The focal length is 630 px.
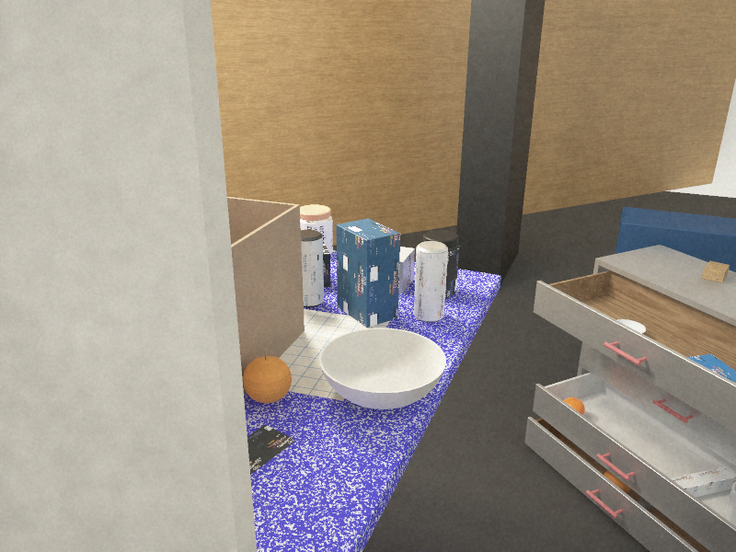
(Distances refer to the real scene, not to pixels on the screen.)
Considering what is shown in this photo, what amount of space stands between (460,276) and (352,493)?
2.158 feet

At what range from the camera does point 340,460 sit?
2.462 feet

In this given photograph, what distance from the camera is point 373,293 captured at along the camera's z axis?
1.048m

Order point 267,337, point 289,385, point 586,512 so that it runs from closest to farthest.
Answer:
1. point 289,385
2. point 267,337
3. point 586,512

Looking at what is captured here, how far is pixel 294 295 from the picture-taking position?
996 millimetres

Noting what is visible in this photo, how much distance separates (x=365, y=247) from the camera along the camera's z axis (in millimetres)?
1011

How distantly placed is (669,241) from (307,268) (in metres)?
1.393

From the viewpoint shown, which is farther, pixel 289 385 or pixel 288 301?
pixel 288 301

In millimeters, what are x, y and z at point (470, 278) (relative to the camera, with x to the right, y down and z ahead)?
(208, 5, 1266)

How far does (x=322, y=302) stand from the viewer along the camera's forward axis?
114.5cm

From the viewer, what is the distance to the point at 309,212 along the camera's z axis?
4.343 feet

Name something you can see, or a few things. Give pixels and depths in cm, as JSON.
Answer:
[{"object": "can", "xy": [312, 268], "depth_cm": 110.4}, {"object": "box", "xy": [368, 271], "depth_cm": 102.5}, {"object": "bowl", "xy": [382, 367], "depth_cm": 93.0}]

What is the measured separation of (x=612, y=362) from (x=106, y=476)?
172.0 centimetres

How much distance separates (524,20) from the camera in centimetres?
264.5

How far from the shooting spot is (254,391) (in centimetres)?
83.0

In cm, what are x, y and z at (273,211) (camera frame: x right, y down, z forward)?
(-14.8, -10.2, 98.1)

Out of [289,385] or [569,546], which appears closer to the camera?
[289,385]

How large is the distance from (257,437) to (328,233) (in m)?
0.634
